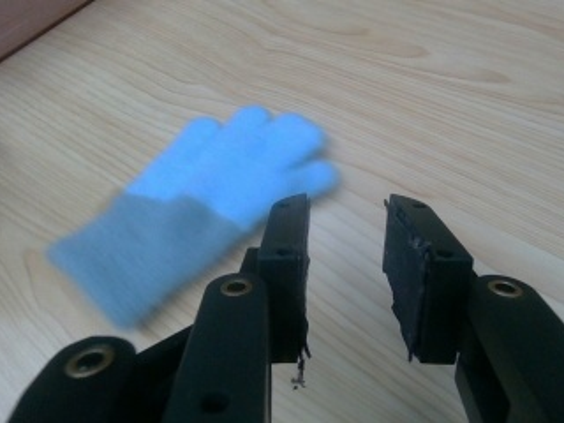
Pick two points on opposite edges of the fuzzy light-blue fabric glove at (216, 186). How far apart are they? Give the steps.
True span ≈ 12.7 cm
Edges: (77, 283), (308, 122)
Apparent span = √((308 - 77)² + (283 - 122)²) = 282 px
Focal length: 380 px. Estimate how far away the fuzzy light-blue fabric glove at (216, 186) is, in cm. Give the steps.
Distance = focal length × true span / apparent span = 380 × 12.7 / 282 = 17.1 cm
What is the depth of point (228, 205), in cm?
17.2
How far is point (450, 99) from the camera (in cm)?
21.3
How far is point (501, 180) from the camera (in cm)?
18.3
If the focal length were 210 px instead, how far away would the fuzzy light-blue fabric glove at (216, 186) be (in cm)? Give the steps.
Distance = focal length × true span / apparent span = 210 × 12.7 / 282 = 9.5 cm
